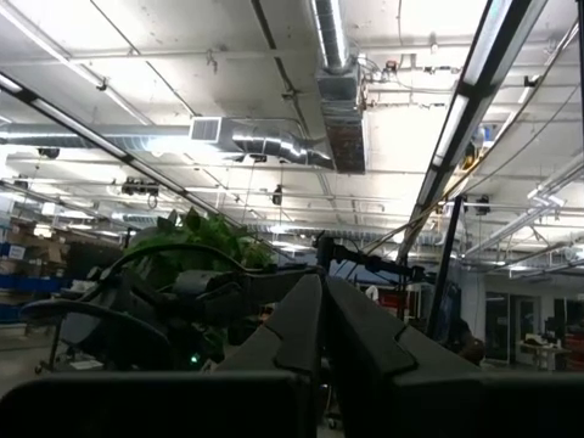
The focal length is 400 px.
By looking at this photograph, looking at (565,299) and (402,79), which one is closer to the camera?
(402,79)

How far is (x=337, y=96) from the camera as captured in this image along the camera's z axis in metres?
2.989

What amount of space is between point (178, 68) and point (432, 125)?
2.328m

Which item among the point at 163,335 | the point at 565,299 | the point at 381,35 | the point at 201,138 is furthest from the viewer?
the point at 565,299

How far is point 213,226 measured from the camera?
1.910ft

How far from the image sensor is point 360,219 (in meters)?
5.520

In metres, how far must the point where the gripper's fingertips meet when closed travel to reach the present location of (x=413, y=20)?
2.889

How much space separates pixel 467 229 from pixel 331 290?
555.8cm

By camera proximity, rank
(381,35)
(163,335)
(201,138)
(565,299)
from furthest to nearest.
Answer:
(565,299) → (201,138) → (381,35) → (163,335)

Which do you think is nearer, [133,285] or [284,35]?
[133,285]

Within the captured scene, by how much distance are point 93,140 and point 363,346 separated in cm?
475.4

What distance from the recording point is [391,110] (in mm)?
3498

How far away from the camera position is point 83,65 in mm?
3439

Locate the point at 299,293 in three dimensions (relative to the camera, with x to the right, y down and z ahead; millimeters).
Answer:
(2, 17, 92)

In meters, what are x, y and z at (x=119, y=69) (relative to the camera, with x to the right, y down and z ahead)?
(-1.530, -1.324, 3.481)

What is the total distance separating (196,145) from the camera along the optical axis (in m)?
3.907

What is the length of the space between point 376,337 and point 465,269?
18.278 feet

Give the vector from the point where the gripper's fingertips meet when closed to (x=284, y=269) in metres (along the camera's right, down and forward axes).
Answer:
(-0.020, 0.048, 0.425)

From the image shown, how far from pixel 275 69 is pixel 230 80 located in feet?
1.464

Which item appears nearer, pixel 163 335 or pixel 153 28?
pixel 163 335

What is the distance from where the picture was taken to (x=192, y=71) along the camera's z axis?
3.389 m

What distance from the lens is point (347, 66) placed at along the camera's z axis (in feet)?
8.969

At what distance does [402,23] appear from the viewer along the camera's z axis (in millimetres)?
2606

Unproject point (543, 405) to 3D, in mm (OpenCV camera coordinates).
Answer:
(23, 17, 36)

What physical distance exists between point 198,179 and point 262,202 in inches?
36.19

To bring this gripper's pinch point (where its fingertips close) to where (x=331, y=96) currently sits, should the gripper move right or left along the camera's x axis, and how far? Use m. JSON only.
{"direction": "right", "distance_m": 0.289}

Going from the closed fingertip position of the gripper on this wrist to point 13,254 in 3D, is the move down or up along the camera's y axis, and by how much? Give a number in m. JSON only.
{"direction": "down", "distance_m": 0.422}
